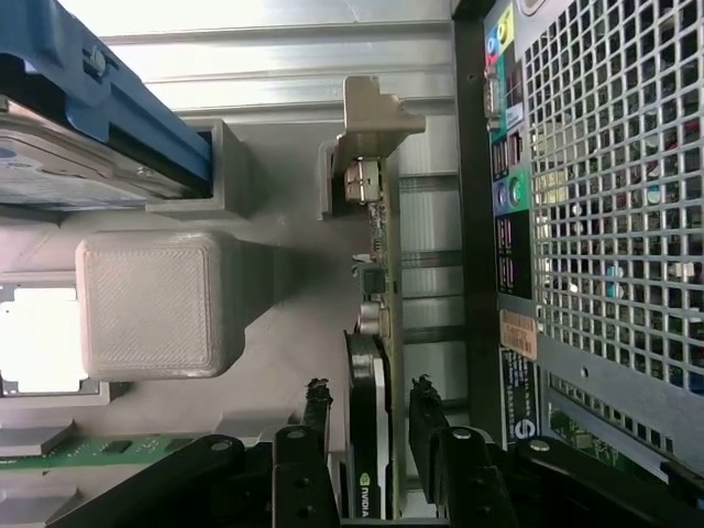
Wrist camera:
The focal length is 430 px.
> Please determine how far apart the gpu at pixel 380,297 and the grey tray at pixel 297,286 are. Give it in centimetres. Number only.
7.3
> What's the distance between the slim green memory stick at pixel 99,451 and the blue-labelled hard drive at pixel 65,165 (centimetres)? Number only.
14.9
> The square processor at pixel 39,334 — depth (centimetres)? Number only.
20.1
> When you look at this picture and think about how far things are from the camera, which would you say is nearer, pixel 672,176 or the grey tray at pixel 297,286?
pixel 672,176
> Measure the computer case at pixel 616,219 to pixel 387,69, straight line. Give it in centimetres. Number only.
14.8
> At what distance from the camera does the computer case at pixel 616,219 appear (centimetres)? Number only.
12.1
